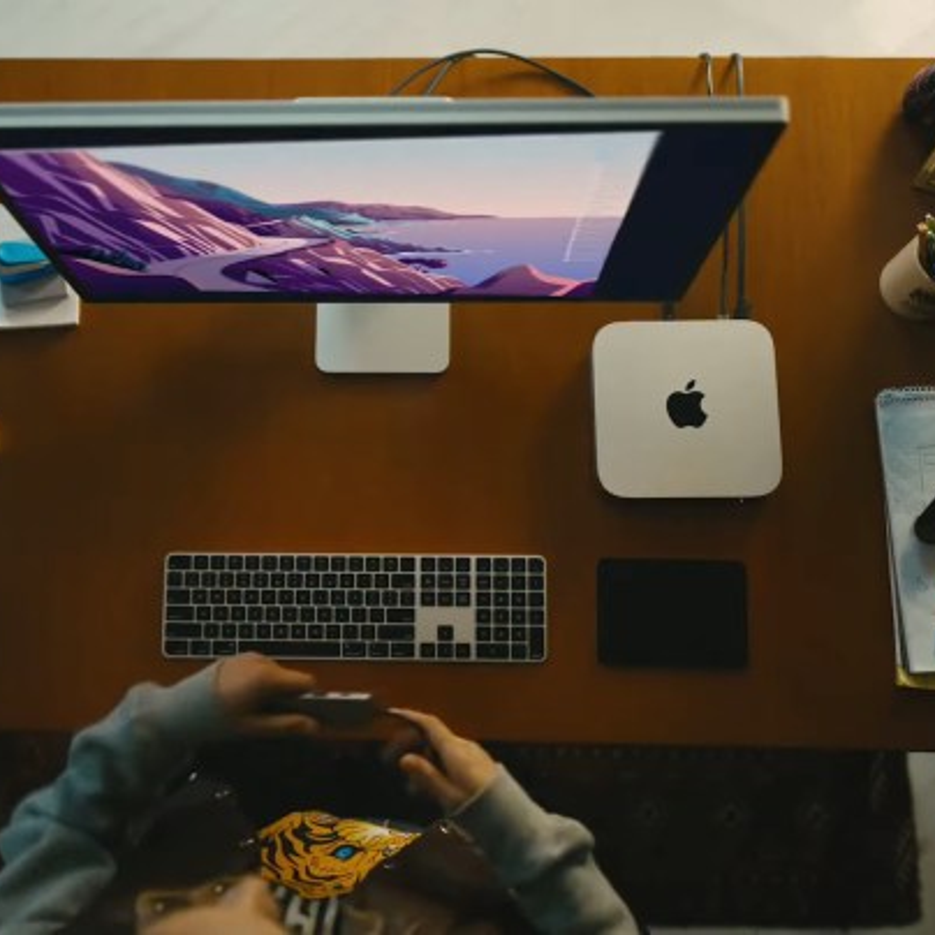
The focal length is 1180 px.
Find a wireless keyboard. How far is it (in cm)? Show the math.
Position in the image: (355, 605)
Endpoints: (165, 605), (540, 609)
Apparent size = sqrt((540 - 165)**2 + (609 - 605)**2) = 375 px
Real size ~ 40.4 cm
Depth = focal length * real size / apparent size = 1180 * 40.4 / 375 = 127.1 cm
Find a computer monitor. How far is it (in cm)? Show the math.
Position in the image: (371, 202)
Endpoints: (3, 202), (739, 202)
Apparent size = 739 - 3 = 736 px
Real size ~ 63.1 cm
Depth = focal length * real size / apparent size = 1180 * 63.1 / 736 = 101.2 cm
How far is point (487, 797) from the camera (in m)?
1.177
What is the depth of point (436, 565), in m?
1.267
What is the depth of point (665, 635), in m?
1.259
